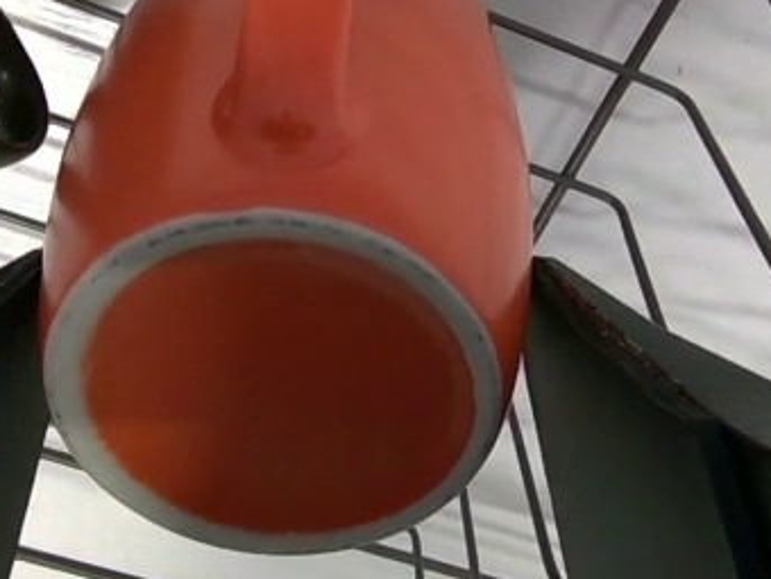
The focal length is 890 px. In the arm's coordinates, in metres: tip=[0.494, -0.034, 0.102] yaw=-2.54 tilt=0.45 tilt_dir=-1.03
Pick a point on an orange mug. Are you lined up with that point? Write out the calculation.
Orange mug: pixel (284, 284)
Where the gripper would land: (294, 272)
Gap right in the picture ≈ 0.000 m
Gap up in the picture ≈ 0.023 m
Picture right, in the arm's axes = (cos(yaw), sin(yaw)) = (cos(-2.54), sin(-2.54)) = (-0.824, -0.566)
Picture up, in the arm's axes = (-sin(yaw), cos(yaw)) = (0.566, -0.824)
Move = gap right × picture right + gap up × picture up = 0.000 × (-0.824, -0.566) + 0.023 × (0.566, -0.824) = (0.013, -0.019) m
Goal = tip + move = (0.494, -0.034) + (0.013, -0.019) = (0.507, -0.053) m
Distance to move = √(0.013² + (-0.019)²) = 0.023 m
Lined up (within 0.02 m)? 0.023 ≥ 0.02, so no
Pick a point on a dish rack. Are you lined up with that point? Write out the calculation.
Dish rack: pixel (769, 14)
Where the gripper would land: (294, 272)
Gap right in the picture ≈ 0.117 m
Gap up in the picture ≈ 0.022 m
Picture right, in the arm's axes = (cos(yaw), sin(yaw)) = (cos(-2.54), sin(-2.54)) = (-0.824, -0.566)
Picture up, in the arm's axes = (-sin(yaw), cos(yaw)) = (0.566, -0.824)
Move = gap right × picture right + gap up × picture up = 0.117 × (-0.824, -0.566) + 0.022 × (0.566, -0.824) = (-0.084, -0.084) m
Goal = tip + move = (0.494, -0.034) + (-0.084, -0.084) = (0.410, -0.118) m
Distance to move = √((-0.084)² + (-0.084)²) = 0.119 m
Lined up (within 0.02 m)? 0.119 ≥ 0.02, so no
